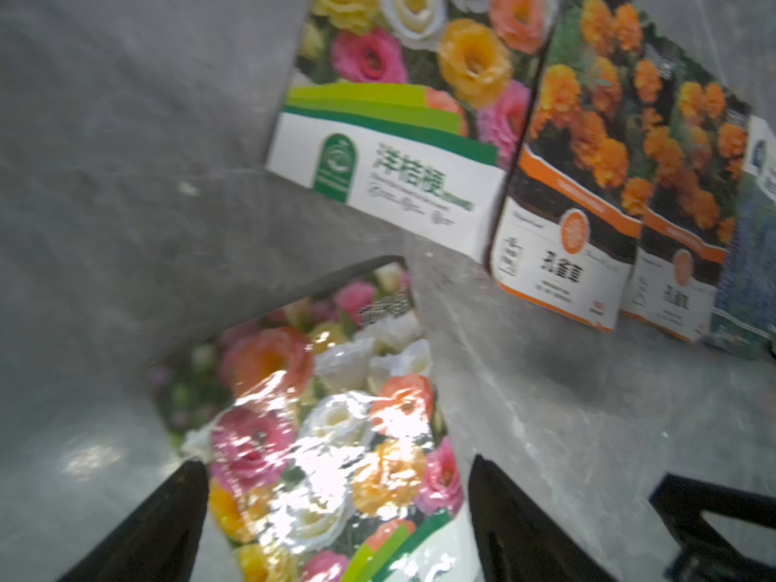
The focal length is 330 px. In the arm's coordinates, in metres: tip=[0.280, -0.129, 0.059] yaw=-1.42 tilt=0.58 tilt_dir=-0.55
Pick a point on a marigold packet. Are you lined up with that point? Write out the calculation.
Marigold packet: pixel (300, 401)
Spot straight below the gripper: (302, 414)
Error right in the picture ≈ -0.001 m
Error up in the picture ≈ 0.006 m
Picture right, in the arm's axes = (cos(yaw), sin(yaw)) = (cos(-1.42), sin(-1.42)) = (0.150, -0.989)
Picture up, in the arm's axes = (-sin(yaw), cos(yaw)) = (0.989, 0.150)
Move = error right × picture right + error up × picture up = -0.001 × (0.150, -0.989) + 0.006 × (0.989, 0.150) = (0.006, 0.002) m
Target = tip + move = (0.280, -0.129) + (0.006, 0.002) = (0.286, -0.127) m
Length of the move = √(0.006² + 0.002²) = 0.006 m
Lined up (within 0.02 m)? 0.006 < 0.02, so yes
